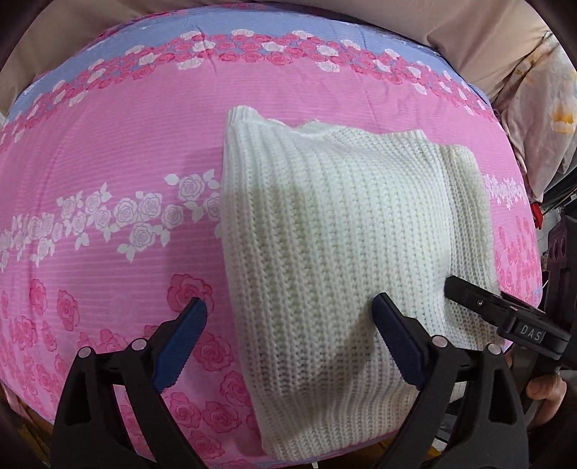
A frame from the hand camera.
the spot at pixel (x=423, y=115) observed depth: 258mm
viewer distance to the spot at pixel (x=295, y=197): 109mm
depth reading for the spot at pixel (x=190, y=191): 166mm
